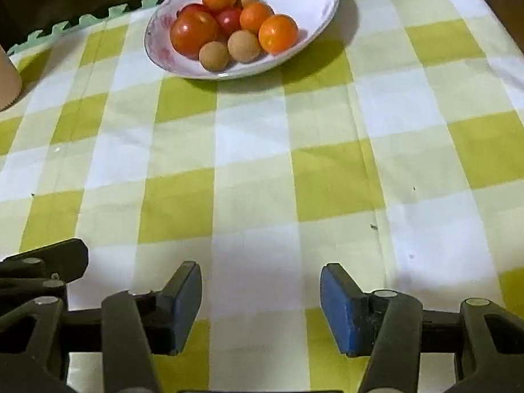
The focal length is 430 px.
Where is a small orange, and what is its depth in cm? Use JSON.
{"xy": [279, 33], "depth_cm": 33.4}
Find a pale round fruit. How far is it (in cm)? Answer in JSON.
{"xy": [244, 48], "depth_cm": 34.6}
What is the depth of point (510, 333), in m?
0.072
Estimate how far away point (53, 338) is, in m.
0.072
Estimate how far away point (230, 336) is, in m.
0.237
